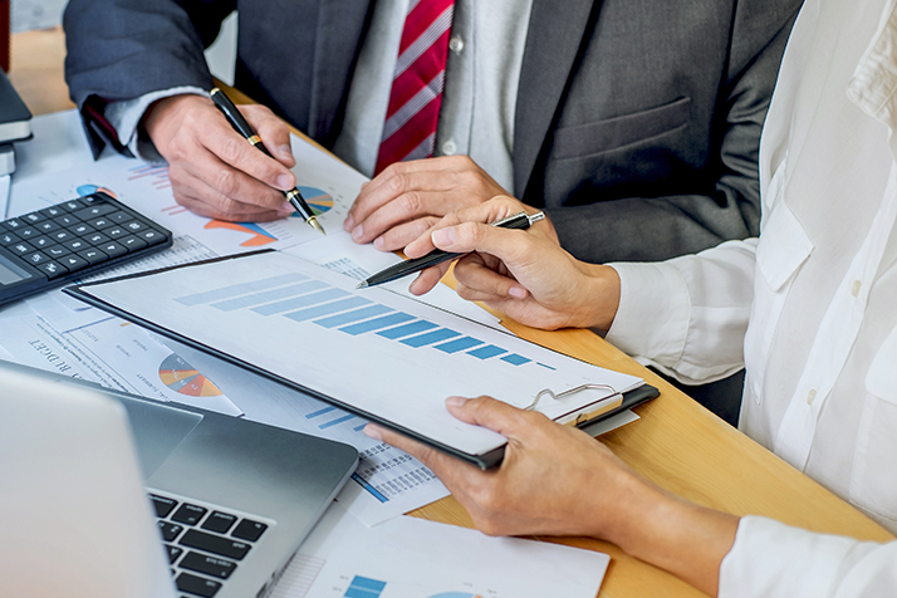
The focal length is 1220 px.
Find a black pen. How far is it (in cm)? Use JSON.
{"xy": [442, 254], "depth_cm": 70.4}
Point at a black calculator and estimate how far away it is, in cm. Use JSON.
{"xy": [38, 253], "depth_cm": 71.9}
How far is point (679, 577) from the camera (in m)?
0.548
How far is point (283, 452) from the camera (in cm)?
58.5
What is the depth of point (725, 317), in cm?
76.3
